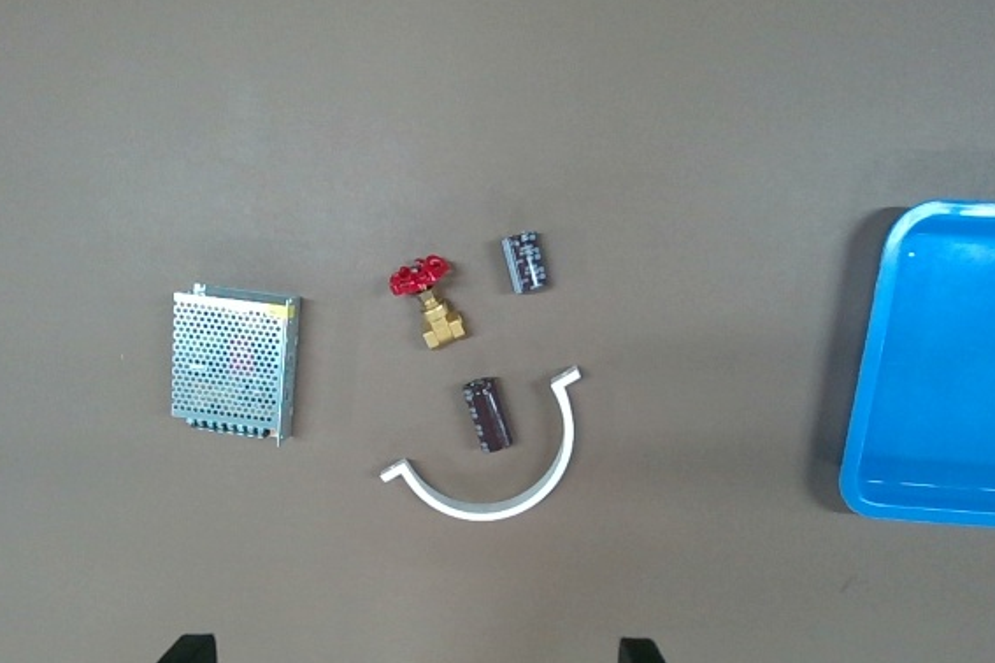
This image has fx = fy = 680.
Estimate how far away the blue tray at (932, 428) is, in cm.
56.5
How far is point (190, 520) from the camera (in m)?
0.661
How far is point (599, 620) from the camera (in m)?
0.655
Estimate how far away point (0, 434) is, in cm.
65.2
